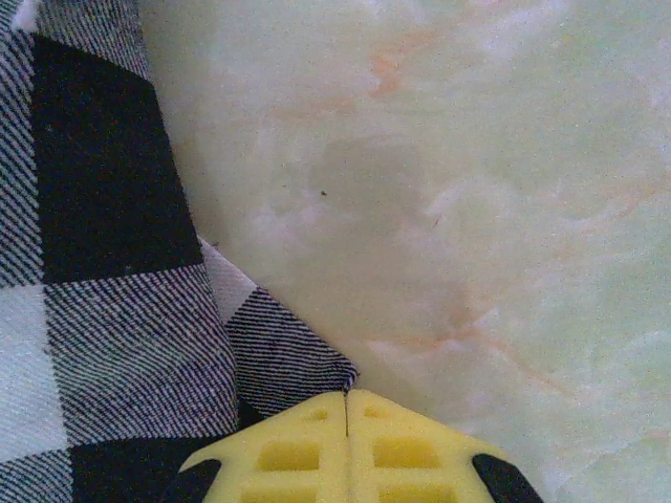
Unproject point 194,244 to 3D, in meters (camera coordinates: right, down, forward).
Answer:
(-0.029, -0.002, 0.083)

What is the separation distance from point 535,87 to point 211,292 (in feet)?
0.259

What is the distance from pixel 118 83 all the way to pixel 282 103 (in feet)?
0.102

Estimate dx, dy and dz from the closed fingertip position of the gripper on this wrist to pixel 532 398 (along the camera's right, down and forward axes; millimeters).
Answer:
(43, -3, 1)

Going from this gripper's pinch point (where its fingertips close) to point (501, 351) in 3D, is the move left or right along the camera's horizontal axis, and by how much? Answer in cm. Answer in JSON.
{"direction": "right", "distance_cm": 3.5}

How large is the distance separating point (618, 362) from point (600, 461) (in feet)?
0.082

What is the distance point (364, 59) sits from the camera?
0.083m

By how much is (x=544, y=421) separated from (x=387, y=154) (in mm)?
72

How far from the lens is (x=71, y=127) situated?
7.1 cm

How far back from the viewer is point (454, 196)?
8.7 cm

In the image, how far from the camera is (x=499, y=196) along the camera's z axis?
0.087 m

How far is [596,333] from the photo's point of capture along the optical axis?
0.091 meters

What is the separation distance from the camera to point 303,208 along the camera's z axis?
3.47 inches

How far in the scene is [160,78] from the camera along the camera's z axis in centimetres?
8.5

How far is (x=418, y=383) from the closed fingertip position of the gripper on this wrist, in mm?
18

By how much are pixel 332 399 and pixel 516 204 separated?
5.6cm

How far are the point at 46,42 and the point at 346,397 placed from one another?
0.086 meters

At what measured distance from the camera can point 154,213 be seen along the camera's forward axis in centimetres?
7.9

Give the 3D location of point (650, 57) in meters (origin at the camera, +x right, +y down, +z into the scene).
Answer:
(0.063, -0.039, 0.082)

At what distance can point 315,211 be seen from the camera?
0.289 ft

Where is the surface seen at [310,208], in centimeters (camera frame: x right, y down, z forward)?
(-0.6, -1.0, 8.8)
